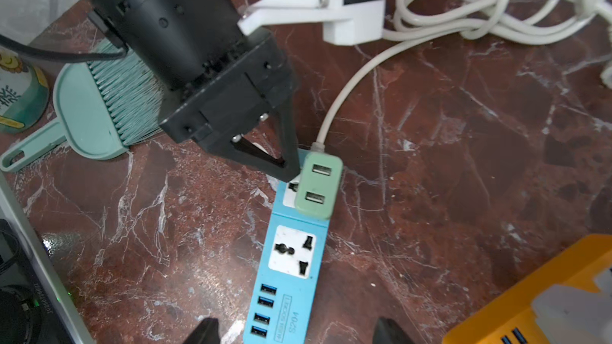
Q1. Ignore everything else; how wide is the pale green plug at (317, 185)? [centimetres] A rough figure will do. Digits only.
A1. 3

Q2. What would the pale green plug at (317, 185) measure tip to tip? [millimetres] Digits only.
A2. 40

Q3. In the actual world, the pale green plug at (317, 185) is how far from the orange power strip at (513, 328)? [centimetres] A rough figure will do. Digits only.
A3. 18

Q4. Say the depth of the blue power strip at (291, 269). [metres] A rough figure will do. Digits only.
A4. 0.21

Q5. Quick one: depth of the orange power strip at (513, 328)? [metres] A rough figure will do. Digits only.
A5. 0.19

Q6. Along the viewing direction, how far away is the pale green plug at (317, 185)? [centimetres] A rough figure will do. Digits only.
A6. 17

